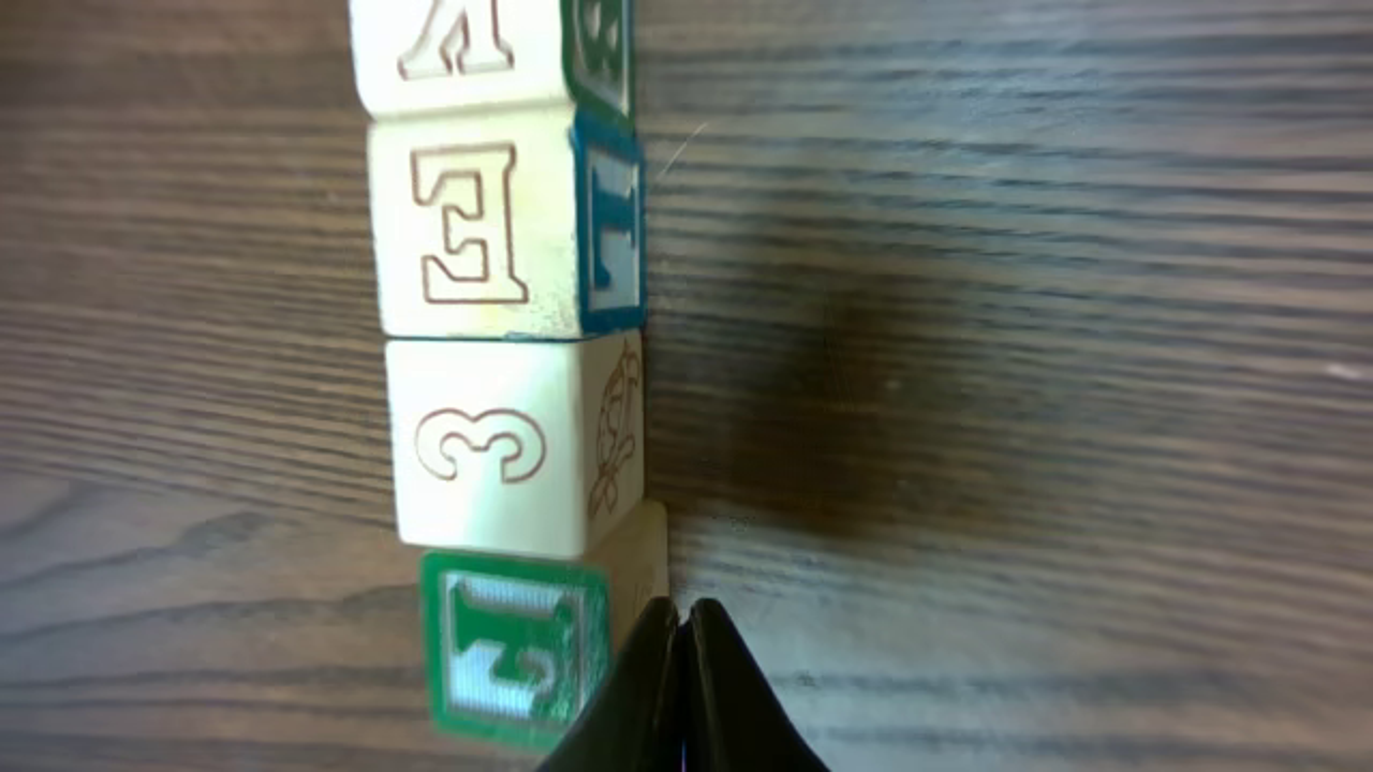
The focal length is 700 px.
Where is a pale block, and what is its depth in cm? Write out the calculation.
Position in the image: (518, 414)
Edges: (513, 343), (523, 555)
Size in the image = √((523 − 513)² + (555 − 343)²) = 212 px
Real size ≈ 3.0 cm
Depth = focal length × real size ÷ size in the image = 700 × 3.0 ÷ 212 = 9.9 cm
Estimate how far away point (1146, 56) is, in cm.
9.7
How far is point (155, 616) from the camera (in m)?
0.160
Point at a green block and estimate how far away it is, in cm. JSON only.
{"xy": [518, 612], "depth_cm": 10.0}
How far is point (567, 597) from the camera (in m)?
0.098
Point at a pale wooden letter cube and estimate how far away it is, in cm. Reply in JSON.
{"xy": [451, 54], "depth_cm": 8.9}
